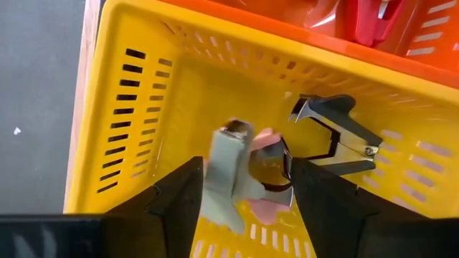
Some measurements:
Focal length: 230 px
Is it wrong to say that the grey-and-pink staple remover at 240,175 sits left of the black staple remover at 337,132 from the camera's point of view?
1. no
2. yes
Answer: 1.
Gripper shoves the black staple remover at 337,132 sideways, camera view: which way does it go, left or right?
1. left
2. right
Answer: 2.
